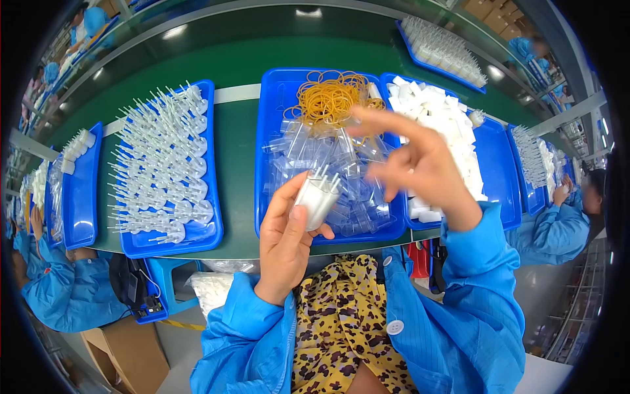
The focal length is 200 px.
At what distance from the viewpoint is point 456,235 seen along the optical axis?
202 millimetres

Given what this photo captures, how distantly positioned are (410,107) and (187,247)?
19.44 inches

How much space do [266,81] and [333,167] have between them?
0.213 m

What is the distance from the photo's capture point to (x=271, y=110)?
331mm

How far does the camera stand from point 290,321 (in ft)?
0.668

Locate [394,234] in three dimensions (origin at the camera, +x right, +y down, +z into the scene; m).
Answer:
(0.139, 0.060, 0.323)

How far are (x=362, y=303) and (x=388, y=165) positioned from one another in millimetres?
165

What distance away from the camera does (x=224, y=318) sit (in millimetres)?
244

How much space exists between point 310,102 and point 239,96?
0.148 meters

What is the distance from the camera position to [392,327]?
175 millimetres

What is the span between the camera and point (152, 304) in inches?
20.73

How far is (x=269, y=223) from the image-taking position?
22.0 cm

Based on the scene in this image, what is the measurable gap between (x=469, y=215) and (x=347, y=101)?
0.274 metres

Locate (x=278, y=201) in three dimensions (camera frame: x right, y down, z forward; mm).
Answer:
(-39, 2, 220)

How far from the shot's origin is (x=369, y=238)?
324 mm

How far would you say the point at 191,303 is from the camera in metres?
0.763

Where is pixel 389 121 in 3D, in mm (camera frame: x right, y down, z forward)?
(63, -64, 149)

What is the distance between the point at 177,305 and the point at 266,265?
78.8 cm
